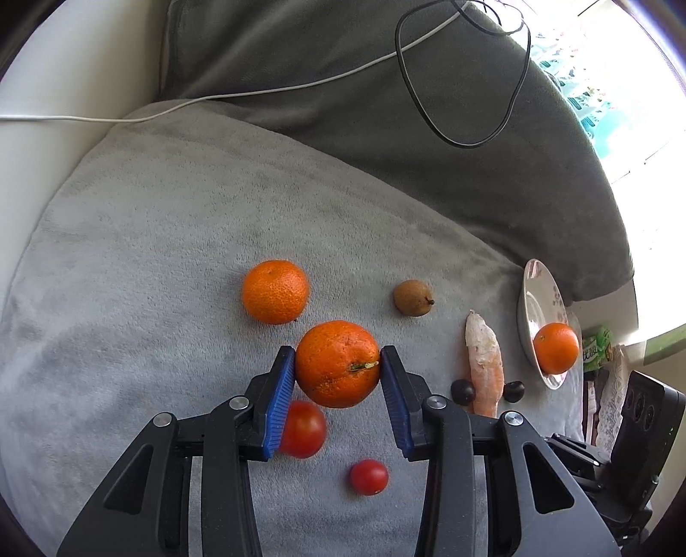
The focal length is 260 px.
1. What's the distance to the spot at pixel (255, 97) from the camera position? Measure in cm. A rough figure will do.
Roughly 20 centimeters
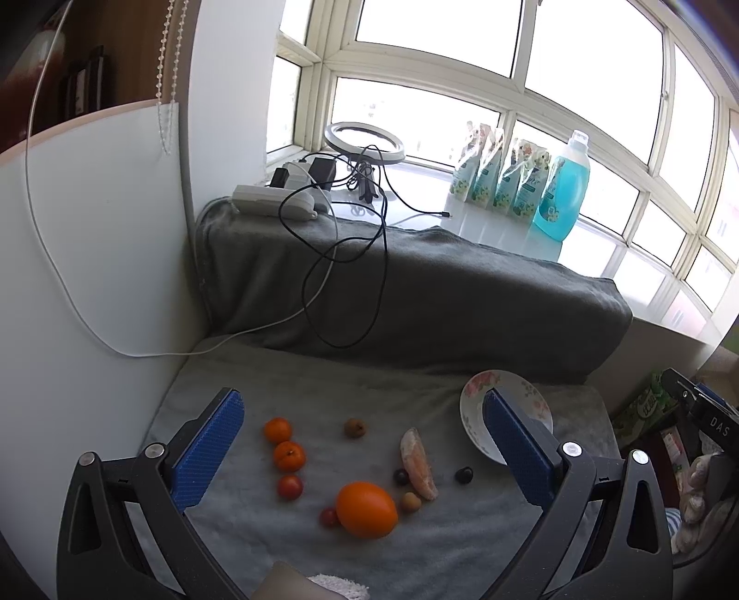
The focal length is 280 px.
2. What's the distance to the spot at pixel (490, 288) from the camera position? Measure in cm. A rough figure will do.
Roughly 39 centimeters
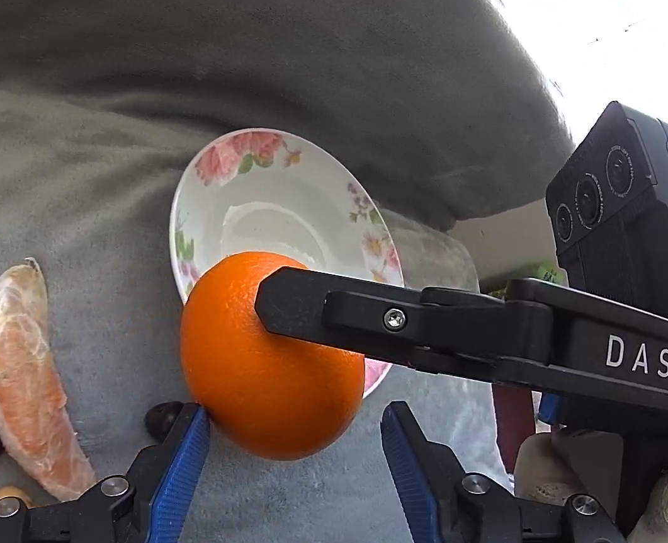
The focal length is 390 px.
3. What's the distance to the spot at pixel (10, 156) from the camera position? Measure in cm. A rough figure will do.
Roughly 14 centimeters
